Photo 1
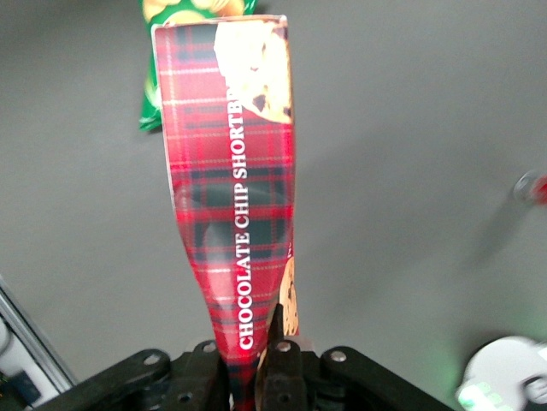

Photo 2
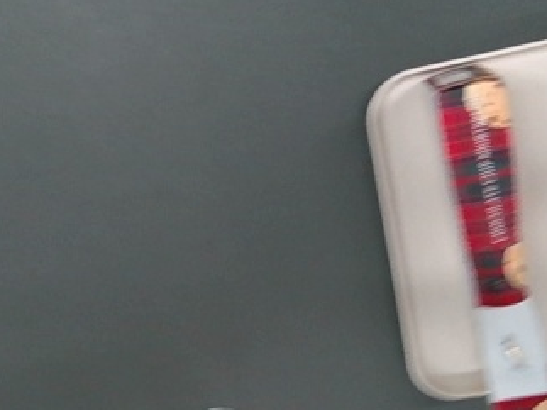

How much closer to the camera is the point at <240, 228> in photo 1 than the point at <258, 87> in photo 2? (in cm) 41.1 cm
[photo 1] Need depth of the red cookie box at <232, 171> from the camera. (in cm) 9.1 cm
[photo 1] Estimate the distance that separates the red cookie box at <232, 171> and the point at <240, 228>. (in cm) 1.6 cm
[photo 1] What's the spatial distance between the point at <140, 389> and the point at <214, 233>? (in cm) 5.4 cm
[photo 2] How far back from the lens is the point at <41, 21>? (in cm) 50.5 cm
